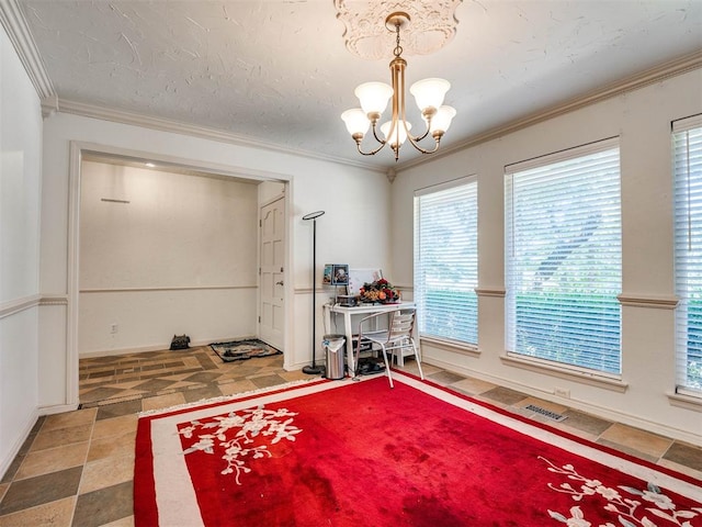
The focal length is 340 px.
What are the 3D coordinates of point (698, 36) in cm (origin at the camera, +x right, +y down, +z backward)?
(213, -139, -210)

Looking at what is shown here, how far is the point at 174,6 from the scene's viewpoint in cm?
185

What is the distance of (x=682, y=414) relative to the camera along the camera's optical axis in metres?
2.34

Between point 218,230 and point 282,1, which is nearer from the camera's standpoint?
point 282,1

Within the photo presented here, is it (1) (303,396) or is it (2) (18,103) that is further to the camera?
(1) (303,396)

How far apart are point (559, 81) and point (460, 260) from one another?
192 centimetres

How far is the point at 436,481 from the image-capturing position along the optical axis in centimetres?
192

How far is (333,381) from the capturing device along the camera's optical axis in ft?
11.8

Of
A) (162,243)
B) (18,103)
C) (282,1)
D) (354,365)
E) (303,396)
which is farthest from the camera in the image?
(162,243)

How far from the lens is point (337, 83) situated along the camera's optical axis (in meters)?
2.62

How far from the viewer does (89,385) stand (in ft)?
11.4

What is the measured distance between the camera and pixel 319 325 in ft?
13.8

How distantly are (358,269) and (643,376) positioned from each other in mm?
2948

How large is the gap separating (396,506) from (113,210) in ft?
16.7

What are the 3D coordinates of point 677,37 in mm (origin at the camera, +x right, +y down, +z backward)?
(2014, -1391, -2109)

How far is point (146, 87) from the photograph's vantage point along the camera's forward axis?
2668mm

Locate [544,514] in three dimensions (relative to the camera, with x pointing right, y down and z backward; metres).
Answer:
(0.94, 1.21, -1.65)

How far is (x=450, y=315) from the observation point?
4.06 m

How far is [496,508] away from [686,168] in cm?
256

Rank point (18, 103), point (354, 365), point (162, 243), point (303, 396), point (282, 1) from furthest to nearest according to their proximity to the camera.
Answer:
point (162, 243)
point (354, 365)
point (303, 396)
point (18, 103)
point (282, 1)

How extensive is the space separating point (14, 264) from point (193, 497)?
186 cm

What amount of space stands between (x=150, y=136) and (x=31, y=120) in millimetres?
884

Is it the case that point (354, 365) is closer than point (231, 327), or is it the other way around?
point (354, 365)
